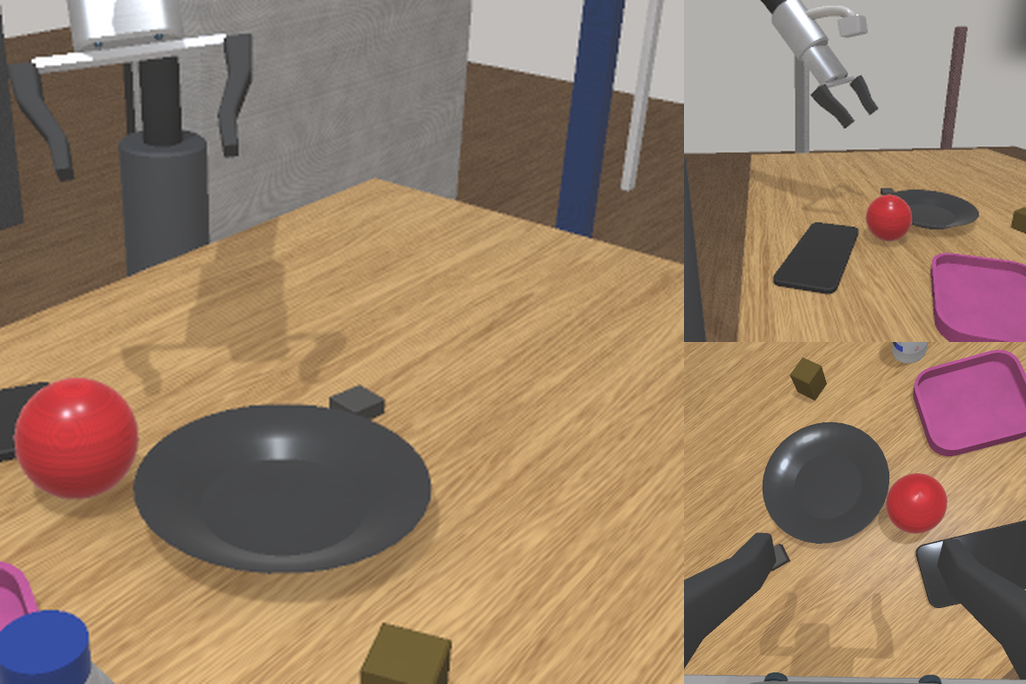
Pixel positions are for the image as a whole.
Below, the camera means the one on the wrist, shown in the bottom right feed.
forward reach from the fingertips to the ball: 112 mm.
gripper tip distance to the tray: 305 mm.
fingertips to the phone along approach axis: 119 mm.
